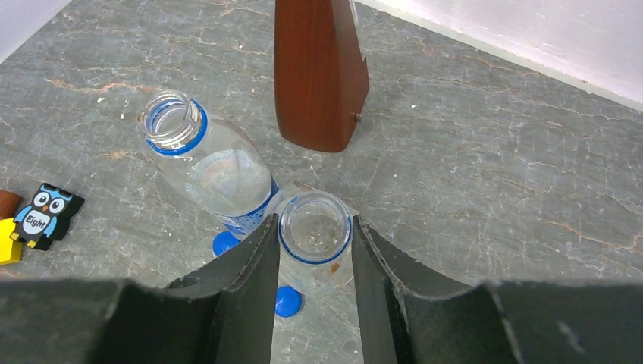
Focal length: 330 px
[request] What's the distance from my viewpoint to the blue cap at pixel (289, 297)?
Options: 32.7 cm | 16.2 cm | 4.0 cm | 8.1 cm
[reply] 32.7 cm
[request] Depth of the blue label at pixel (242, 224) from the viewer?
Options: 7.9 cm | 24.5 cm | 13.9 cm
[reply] 24.5 cm
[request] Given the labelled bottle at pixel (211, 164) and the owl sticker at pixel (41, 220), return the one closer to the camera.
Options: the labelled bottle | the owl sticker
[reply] the labelled bottle
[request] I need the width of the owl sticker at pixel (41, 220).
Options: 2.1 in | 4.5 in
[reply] 2.1 in
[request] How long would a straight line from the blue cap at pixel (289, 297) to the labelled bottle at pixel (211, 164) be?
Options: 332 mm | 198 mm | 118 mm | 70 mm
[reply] 198 mm
